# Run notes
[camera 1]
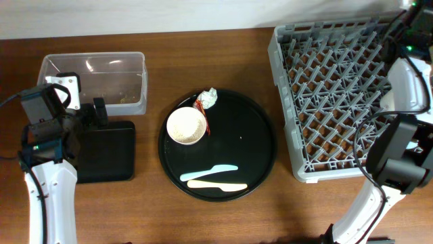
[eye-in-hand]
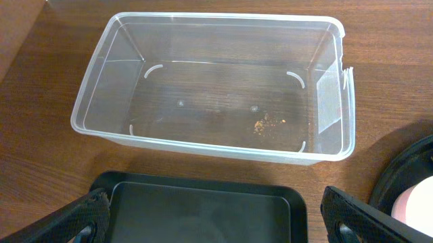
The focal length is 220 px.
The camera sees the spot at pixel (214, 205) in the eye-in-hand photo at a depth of 297 mm.
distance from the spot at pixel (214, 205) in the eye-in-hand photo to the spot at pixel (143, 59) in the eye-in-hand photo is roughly 278 mm
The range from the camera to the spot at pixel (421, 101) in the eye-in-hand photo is 325 mm.
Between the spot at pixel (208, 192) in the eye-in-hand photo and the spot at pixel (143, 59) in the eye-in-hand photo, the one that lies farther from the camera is the spot at pixel (143, 59) in the eye-in-hand photo.
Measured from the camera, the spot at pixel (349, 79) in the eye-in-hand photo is 240 mm away.
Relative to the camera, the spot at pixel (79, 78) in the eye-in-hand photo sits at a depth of 405 mm.
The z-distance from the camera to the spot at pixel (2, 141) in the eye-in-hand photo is 370 mm.
